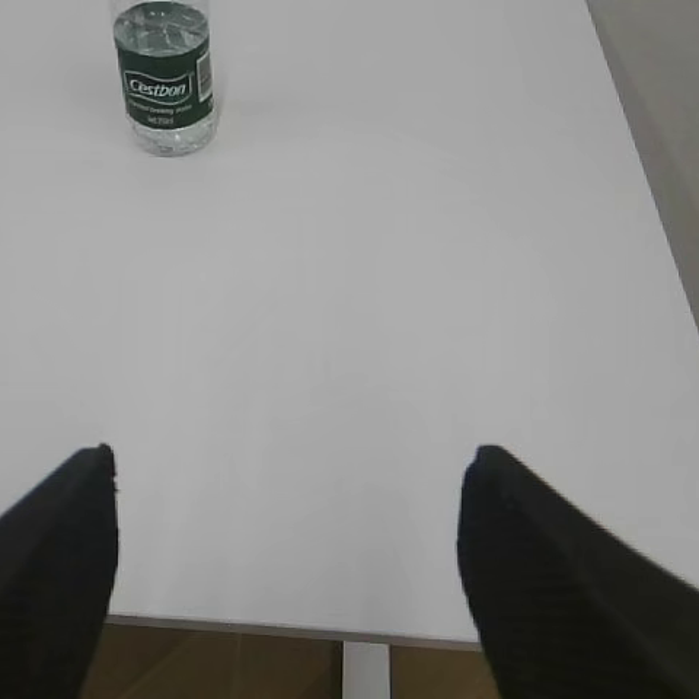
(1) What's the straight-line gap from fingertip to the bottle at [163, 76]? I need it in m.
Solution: About 0.357 m from the bottle at [163, 76].
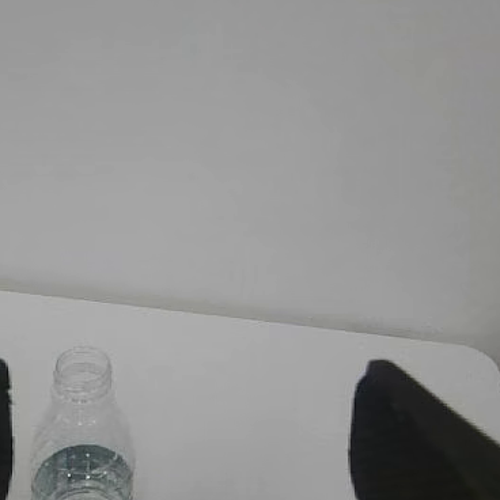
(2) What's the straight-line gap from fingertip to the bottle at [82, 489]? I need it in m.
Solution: About 0.263 m from the bottle at [82, 489].
